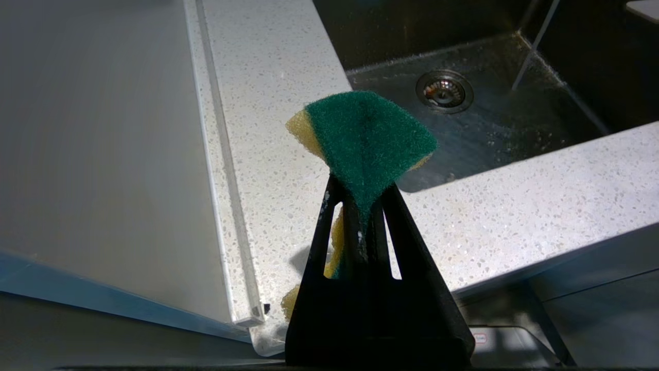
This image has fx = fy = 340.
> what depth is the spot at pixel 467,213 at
0.316 m.
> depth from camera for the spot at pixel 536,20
0.718 m.
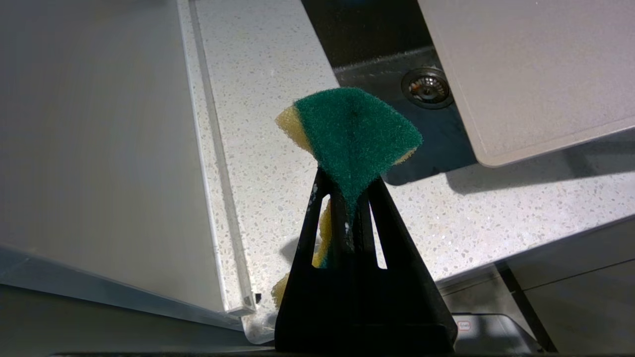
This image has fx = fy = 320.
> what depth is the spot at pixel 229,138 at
0.369 m.
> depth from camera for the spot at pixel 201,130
0.366 m.
